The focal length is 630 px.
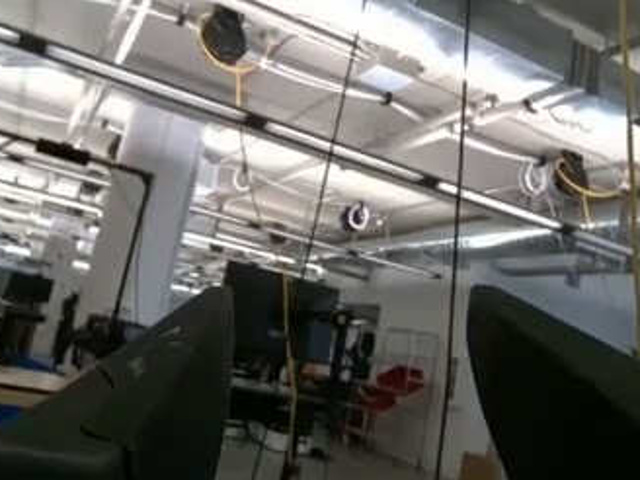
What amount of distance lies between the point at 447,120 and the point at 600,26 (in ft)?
3.729

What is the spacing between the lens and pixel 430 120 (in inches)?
165.26

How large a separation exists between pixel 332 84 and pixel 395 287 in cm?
242.1

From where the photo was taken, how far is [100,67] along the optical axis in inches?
128.74

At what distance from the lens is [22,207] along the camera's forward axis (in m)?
4.534

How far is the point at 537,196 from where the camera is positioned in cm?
493.0

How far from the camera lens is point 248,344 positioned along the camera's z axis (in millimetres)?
2692

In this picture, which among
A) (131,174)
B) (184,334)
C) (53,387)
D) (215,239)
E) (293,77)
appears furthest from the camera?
(215,239)

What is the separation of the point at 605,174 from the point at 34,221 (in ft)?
13.969

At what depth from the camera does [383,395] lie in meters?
5.683

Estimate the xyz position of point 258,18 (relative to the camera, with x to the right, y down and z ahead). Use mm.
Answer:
(-363, -1298, 3639)

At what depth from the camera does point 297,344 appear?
2748mm

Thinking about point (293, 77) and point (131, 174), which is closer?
point (131, 174)

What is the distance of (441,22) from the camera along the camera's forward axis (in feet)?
8.615

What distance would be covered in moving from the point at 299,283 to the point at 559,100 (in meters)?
1.533

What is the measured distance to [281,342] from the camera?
2730mm

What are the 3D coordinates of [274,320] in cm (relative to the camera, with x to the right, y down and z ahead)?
(-20.1, 34.6, 273.4)

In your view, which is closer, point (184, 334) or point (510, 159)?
point (184, 334)

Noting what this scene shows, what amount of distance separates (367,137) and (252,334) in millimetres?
2315

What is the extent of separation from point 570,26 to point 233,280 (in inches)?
81.06

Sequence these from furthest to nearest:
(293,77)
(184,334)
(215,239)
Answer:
(215,239) → (293,77) → (184,334)

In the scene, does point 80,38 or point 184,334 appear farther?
point 80,38

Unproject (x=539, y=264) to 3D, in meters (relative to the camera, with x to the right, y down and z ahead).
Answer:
(1.938, 0.212, 5.717)
